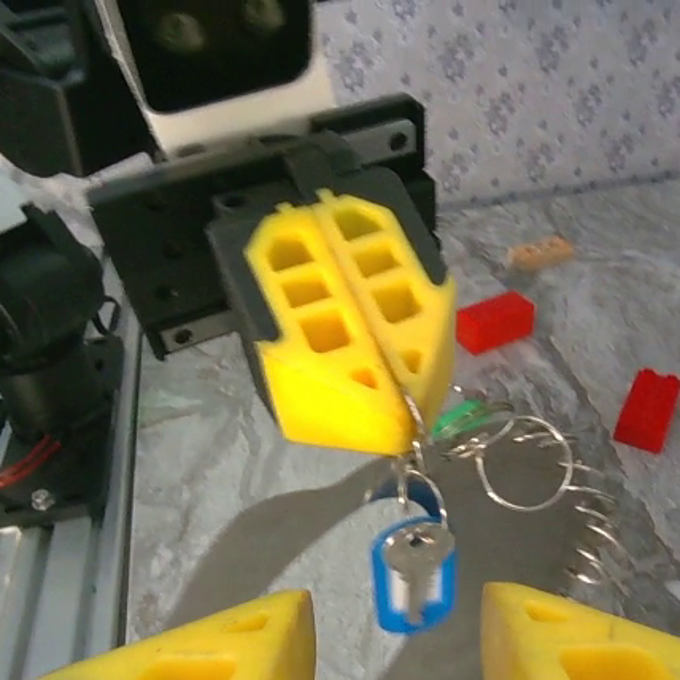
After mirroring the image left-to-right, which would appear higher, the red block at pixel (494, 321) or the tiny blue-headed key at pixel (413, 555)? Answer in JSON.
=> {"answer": "the red block"}
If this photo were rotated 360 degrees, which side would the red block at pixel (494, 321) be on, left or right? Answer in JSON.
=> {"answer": "right"}
